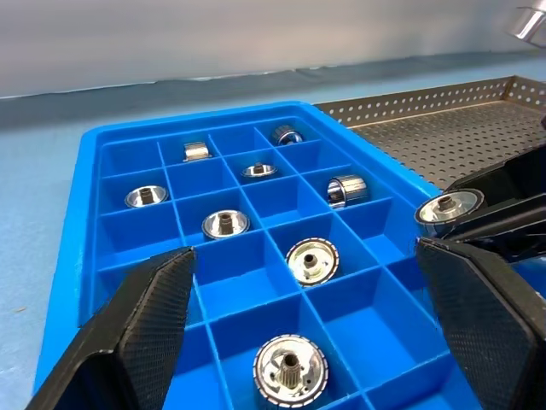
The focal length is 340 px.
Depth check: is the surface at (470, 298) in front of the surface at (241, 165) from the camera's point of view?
Yes.
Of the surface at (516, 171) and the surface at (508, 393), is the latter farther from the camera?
No.
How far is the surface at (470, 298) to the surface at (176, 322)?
7.0 cm.
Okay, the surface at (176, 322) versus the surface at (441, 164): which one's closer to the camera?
The surface at (176, 322).
